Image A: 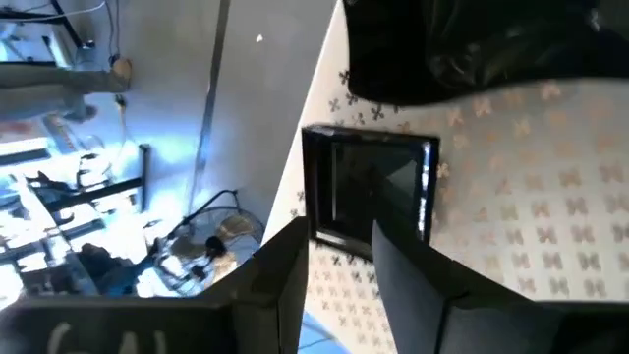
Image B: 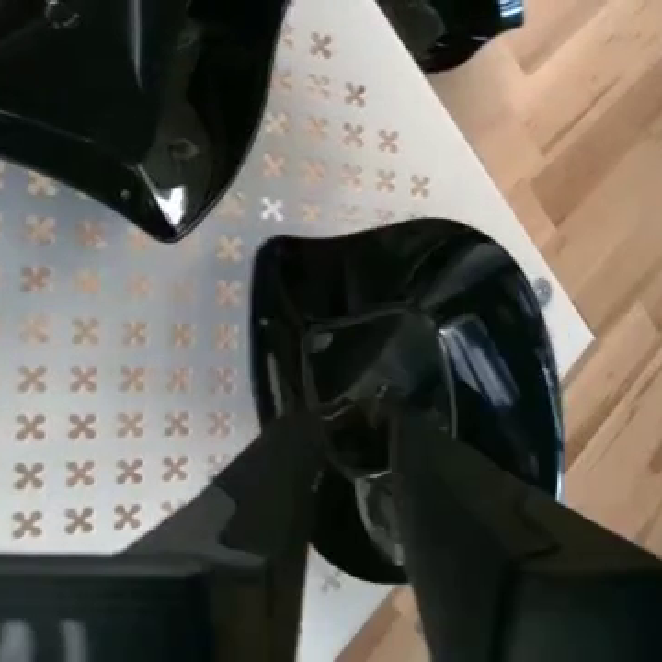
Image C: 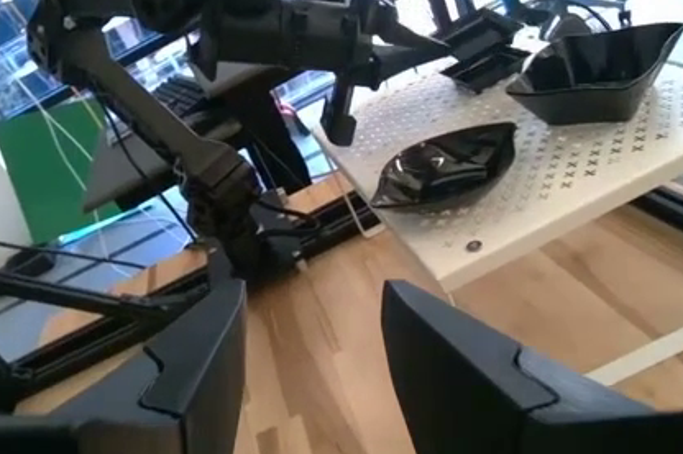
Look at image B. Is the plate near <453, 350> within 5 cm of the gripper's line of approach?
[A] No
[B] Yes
B

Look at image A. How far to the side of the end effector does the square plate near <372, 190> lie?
1.7 cm to the right

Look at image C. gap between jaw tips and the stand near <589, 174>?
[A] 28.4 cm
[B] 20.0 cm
A

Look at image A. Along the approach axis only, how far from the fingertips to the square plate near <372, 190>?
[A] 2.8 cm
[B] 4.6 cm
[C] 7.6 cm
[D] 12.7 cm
B

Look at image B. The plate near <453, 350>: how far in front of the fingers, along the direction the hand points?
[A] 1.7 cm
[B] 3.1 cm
B

